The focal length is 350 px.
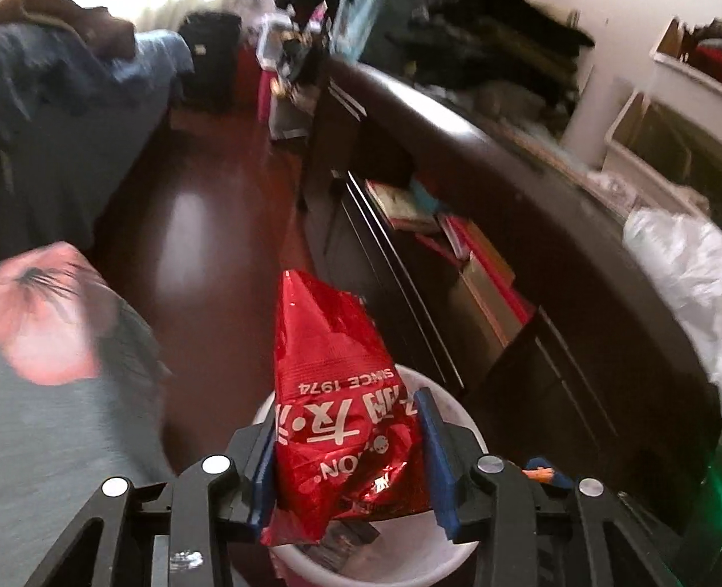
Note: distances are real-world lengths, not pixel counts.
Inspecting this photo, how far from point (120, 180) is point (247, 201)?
54.4cm

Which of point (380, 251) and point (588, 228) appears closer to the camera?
point (588, 228)

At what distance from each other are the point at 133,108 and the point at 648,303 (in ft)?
4.426

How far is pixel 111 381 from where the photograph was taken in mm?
179

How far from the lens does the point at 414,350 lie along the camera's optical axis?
1.810 ft

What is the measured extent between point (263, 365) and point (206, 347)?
0.519 feet

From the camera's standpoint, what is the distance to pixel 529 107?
50.8cm

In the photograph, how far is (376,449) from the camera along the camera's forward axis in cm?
8.8

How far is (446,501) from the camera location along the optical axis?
0.069m

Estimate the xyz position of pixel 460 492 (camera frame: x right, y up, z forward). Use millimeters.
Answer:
(23, -45, 68)

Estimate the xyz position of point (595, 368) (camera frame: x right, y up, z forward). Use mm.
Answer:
(207, -63, 252)

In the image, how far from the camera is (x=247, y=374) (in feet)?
2.661

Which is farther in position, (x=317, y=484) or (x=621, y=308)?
(x=621, y=308)

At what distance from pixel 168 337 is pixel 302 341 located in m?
0.862

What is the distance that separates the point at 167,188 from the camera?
1274mm

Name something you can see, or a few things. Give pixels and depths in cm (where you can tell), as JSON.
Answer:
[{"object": "glossy reddish wood floor", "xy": [208, 234], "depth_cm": 113.7}, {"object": "red snack bag", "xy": [339, 401], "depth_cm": 9.2}, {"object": "floral quilt", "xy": [32, 327]}, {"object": "bed", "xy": [43, 160]}, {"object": "long dark dresser", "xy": [471, 234]}]

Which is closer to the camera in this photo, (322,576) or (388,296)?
(322,576)

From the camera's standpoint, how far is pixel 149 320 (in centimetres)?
82.2
